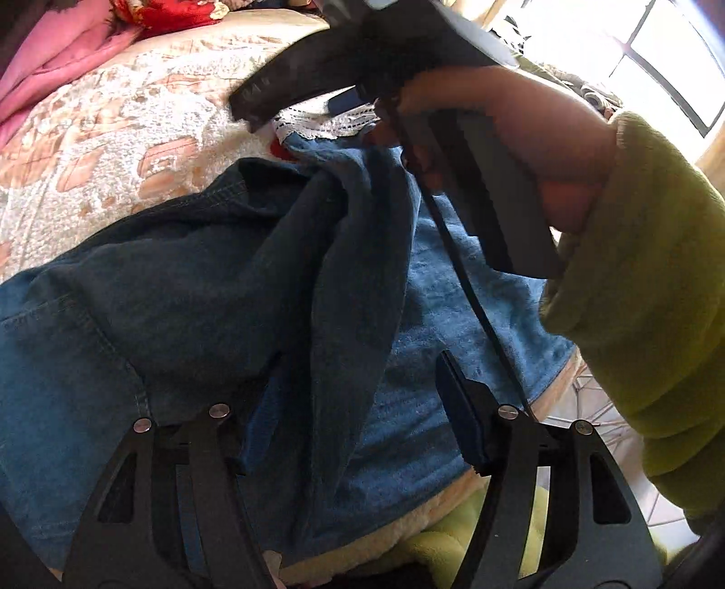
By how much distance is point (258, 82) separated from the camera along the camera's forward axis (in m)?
0.104

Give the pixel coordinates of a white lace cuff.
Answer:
[326, 124]

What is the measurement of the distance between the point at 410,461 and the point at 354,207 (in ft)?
0.404

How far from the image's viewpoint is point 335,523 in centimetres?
9.0

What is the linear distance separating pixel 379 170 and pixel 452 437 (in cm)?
14.9

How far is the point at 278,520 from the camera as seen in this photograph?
0.273 feet

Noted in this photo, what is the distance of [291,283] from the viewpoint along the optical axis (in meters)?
0.112

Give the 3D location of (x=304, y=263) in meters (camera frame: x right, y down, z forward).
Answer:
(-0.024, -0.011, 0.115)

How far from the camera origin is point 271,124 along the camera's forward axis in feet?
0.642

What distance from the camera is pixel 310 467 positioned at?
95mm

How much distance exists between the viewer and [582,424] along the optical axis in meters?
0.061

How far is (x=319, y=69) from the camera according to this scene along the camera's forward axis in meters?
0.091

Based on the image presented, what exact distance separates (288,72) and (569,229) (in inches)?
5.40

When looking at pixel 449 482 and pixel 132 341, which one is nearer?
pixel 132 341

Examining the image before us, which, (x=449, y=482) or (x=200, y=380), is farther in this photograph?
(x=449, y=482)

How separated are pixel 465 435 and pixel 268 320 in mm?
85

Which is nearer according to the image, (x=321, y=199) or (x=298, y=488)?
(x=298, y=488)

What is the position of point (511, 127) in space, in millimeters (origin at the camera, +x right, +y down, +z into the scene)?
(53, -57, 76)
